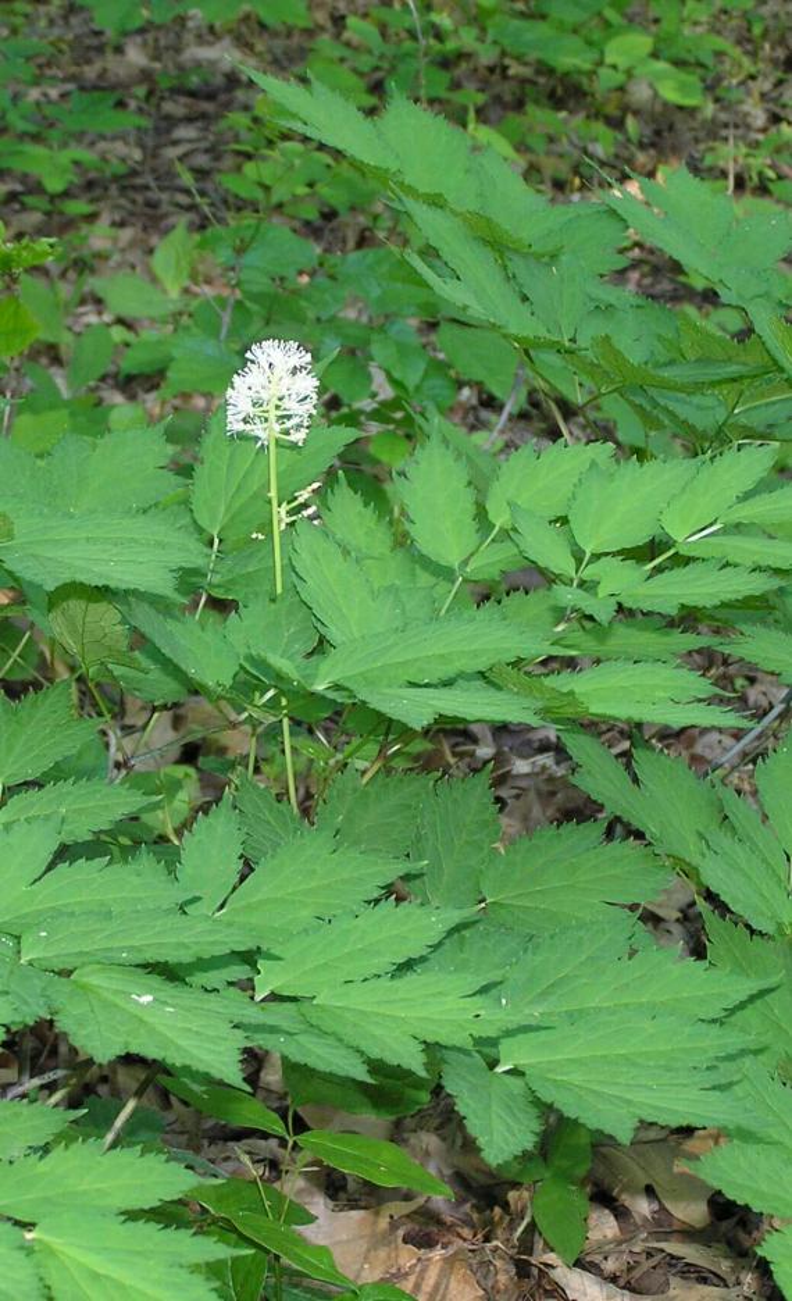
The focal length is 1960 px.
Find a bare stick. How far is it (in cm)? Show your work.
Pixel: (752, 735)
Edges: (707, 773), (791, 697)
Span in the image = sqrt((791 - 707)**2 + (773 - 697)**2) = 113 px
True span ~ 7.7 cm
Distance from the camera = focal length * true span / span in the image = 1960 * 7.7 / 113 = 133.6 cm
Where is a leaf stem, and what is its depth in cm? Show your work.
Pixel: (278, 592)
Edges: (273, 401), (295, 812)
Span in the image = sqrt((295 - 273)**2 + (812 - 401)**2) = 412 px
True span ~ 21.0 cm
Distance from the camera = focal length * true span / span in the image = 1960 * 21.0 / 412 = 99.9 cm
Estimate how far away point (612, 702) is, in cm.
91.4
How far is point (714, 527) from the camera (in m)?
0.982
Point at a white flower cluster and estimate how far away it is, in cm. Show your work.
Pixel: (273, 394)
Edges: (256, 441), (292, 344)
Span in the image = sqrt((292 - 256)**2 + (441 - 344)**2) = 103 px
True span ~ 5.2 cm
Distance from the camera = focal length * true span / span in the image = 1960 * 5.2 / 103 = 99.0 cm
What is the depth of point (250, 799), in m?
1.012
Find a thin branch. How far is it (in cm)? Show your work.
Pixel: (131, 1105)
Edges: (102, 1150), (157, 1062)
Span in the image = sqrt((157 - 102)**2 + (1150 - 1062)**2) = 104 px
True span ~ 5.2 cm
Distance from the camera = focal length * true span / span in the image = 1960 * 5.2 / 104 = 98.0 cm
